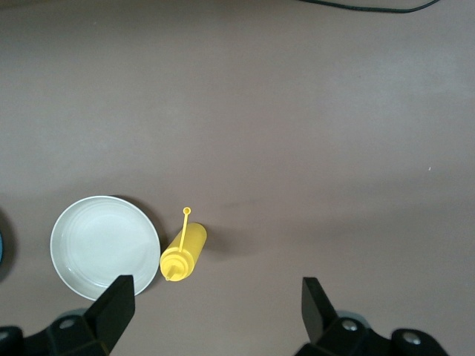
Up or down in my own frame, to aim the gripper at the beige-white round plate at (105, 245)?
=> To aim directly at the beige-white round plate at (105, 245), the end effector must shift, in its own frame, down.
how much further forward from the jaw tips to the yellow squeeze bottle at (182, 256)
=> The axial distance from the jaws to the yellow squeeze bottle at (182, 256) is 21.0 cm.
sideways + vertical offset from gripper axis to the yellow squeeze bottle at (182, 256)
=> The alignment correction needed for the yellow squeeze bottle at (182, 256) in the tool frame is 6.3 cm left and 6.8 cm down.
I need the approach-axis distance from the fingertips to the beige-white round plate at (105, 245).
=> Ignoring sideways offset, the beige-white round plate at (105, 245) is ahead of the fingertips along the gripper's pointing direction by 35.8 cm.
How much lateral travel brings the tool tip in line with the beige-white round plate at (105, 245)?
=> Measured sideways from the fingers, the position of the beige-white round plate at (105, 245) is 23.5 cm left.
